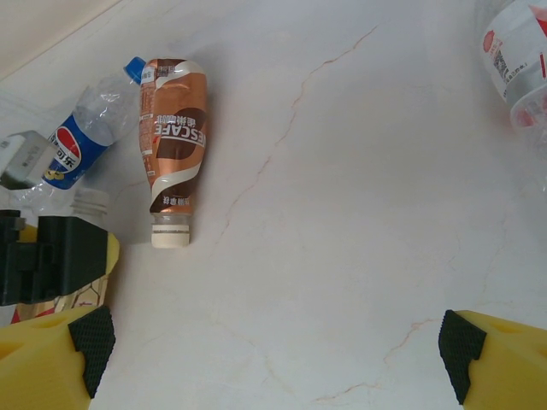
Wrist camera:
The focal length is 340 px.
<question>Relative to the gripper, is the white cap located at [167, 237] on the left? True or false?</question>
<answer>True</answer>
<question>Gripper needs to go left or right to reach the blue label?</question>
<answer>left</answer>
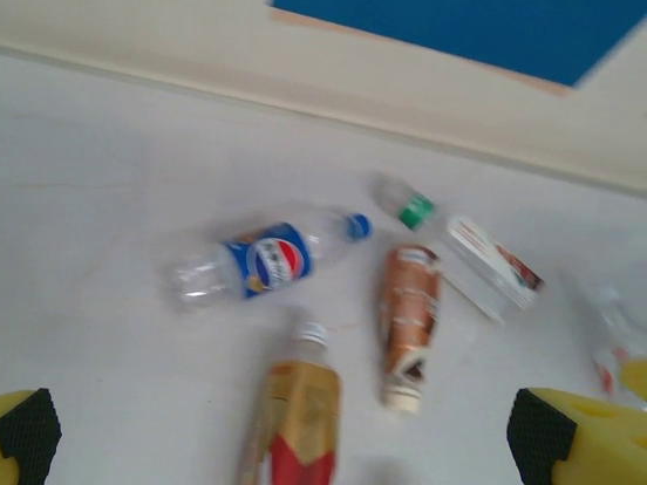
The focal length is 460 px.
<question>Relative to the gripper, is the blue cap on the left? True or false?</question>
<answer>False</answer>
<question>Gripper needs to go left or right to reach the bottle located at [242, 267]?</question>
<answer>left</answer>
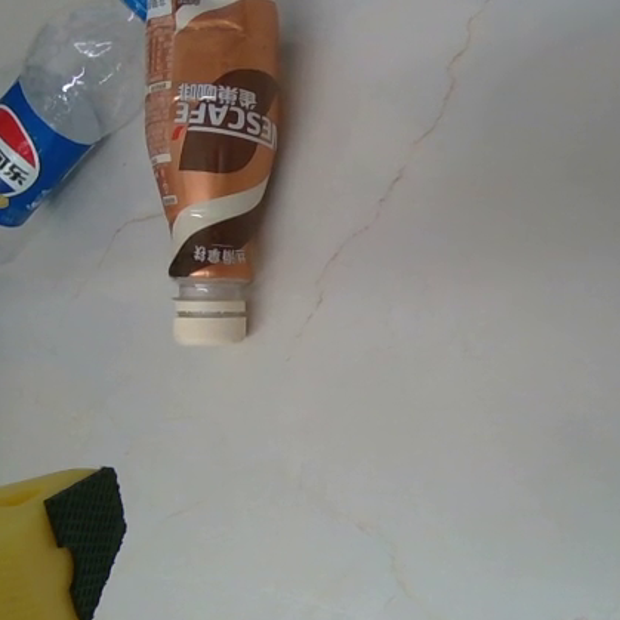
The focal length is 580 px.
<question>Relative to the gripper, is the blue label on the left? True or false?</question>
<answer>True</answer>
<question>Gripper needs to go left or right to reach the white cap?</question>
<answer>left</answer>
